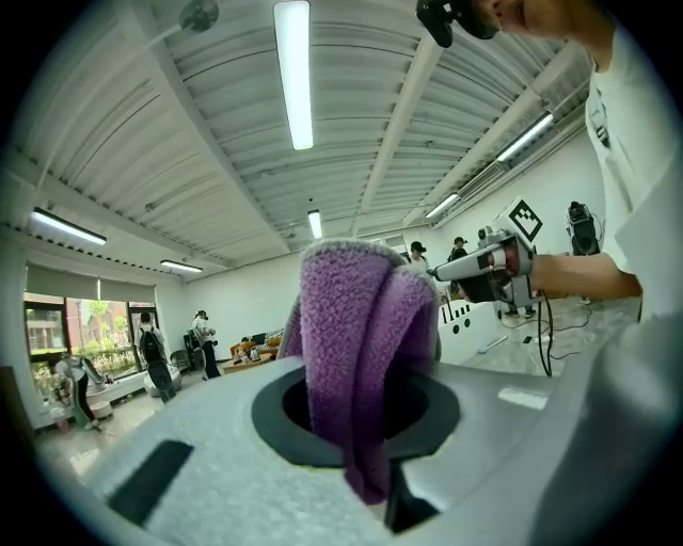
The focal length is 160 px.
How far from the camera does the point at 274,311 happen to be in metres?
4.286

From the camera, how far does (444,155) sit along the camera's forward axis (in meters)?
2.122

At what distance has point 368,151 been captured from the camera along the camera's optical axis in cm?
189.5

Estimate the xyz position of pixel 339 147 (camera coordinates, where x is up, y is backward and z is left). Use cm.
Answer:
(153.4, -172.5, 8.4)

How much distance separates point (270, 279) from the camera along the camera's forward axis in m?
4.430

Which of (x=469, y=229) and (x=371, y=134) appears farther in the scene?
(x=469, y=229)

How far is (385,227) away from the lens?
5006mm

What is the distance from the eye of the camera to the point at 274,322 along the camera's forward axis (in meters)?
4.232

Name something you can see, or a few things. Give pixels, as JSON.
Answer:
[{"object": "cloth", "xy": [359, 351]}]

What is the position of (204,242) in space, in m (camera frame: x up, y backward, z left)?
(0.584, -2.720, 2.997)

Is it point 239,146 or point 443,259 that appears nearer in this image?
point 239,146

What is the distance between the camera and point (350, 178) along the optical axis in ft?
7.864

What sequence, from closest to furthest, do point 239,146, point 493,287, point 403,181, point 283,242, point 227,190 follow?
point 493,287 < point 239,146 < point 227,190 < point 403,181 < point 283,242

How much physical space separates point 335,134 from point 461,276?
6.712 ft

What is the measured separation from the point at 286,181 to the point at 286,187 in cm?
11.8

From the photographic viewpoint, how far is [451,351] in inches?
61.61

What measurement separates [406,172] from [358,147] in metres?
1.156

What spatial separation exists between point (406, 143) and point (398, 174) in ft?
2.379
